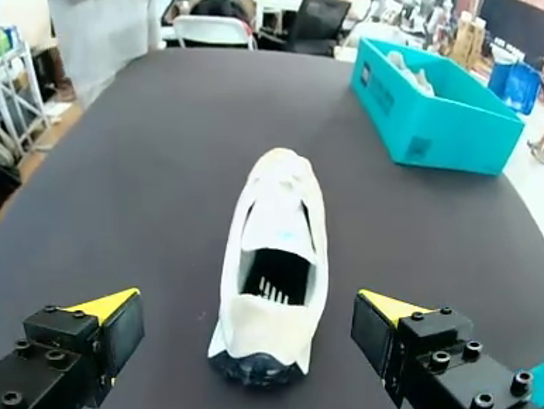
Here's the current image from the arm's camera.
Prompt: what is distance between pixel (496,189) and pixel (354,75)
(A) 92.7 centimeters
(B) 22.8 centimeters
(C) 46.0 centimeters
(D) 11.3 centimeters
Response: C

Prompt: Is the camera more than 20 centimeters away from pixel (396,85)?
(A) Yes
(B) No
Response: A

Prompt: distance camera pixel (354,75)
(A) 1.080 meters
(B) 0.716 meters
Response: B

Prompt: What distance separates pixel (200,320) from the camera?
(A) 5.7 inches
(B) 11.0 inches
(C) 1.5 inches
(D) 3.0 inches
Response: B

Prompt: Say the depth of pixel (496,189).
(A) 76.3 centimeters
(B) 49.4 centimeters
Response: B

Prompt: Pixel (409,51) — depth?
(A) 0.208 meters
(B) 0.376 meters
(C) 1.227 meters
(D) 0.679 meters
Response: D

